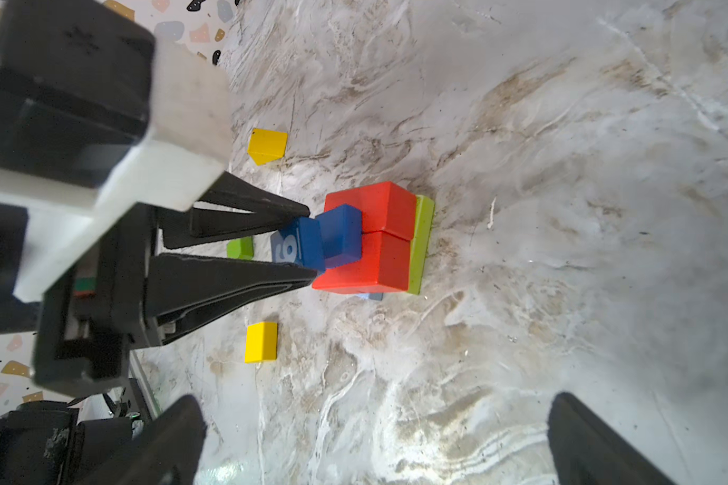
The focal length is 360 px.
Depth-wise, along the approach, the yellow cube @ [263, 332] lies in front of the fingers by 173 millimeters.
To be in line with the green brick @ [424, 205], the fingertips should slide 34 millimeters to the right.
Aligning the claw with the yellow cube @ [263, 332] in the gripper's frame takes 97 millimeters to the left and 144 millimeters down.
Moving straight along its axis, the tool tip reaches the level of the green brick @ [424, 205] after 149 millimeters.
